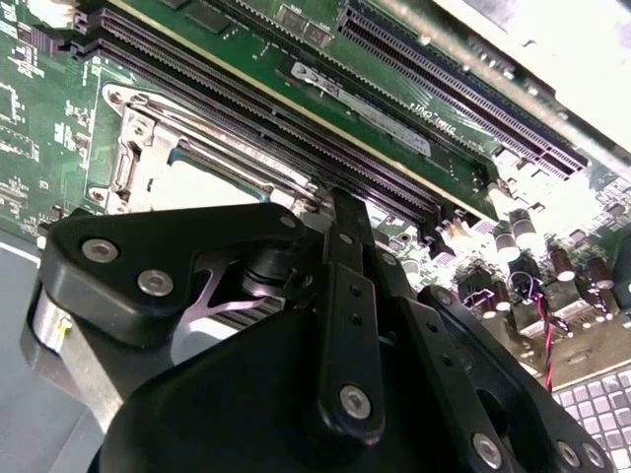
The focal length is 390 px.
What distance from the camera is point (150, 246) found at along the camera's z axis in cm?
8.1

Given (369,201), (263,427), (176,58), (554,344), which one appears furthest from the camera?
(554,344)

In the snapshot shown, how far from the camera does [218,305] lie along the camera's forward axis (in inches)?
4.04

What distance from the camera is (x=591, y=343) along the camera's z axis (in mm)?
162

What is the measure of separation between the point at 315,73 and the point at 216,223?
0.053 metres

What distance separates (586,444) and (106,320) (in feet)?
0.339

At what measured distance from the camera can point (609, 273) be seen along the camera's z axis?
0.158 metres

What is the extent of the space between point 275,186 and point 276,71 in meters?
0.058

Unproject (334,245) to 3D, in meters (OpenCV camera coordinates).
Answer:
(0.006, 0.004, 0.113)

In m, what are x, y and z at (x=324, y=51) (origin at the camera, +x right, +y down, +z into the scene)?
(0.003, -0.057, 0.122)

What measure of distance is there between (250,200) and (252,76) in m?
0.067

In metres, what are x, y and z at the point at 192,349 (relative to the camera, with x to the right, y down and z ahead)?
(-0.073, 0.069, 0.233)

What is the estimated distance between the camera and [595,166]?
0.134 m

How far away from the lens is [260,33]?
0.114m

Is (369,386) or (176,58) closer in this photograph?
(369,386)

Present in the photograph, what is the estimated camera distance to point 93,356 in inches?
2.70

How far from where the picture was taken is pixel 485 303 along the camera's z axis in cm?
17.8

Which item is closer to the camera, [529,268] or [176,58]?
[176,58]

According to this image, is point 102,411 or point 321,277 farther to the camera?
point 321,277

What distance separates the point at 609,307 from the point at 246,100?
0.547 ft

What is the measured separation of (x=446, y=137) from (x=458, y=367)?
81 mm

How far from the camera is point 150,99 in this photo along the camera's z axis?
0.141 metres

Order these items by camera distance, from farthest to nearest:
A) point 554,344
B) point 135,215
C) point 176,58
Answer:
point 554,344
point 176,58
point 135,215
